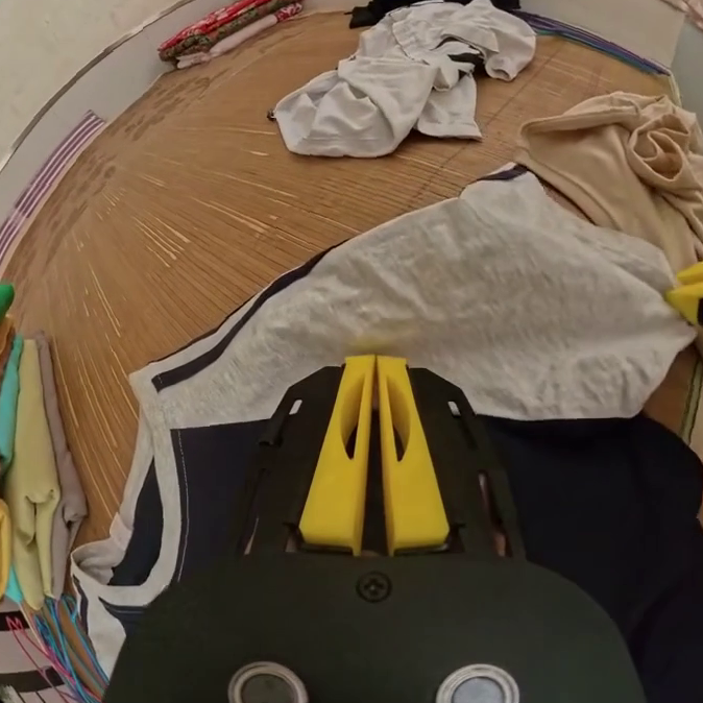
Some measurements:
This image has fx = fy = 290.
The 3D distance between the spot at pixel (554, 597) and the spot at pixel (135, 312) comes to 15.6 inches.
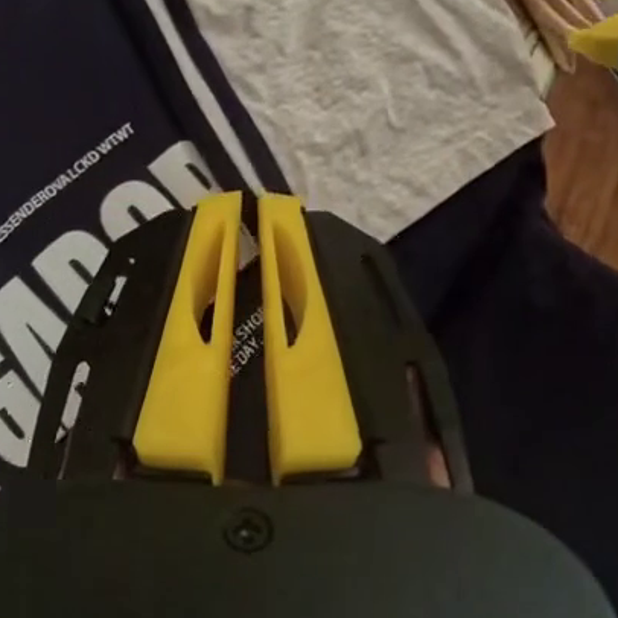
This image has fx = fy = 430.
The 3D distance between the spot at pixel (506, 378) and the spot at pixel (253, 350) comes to 5.1 inches.
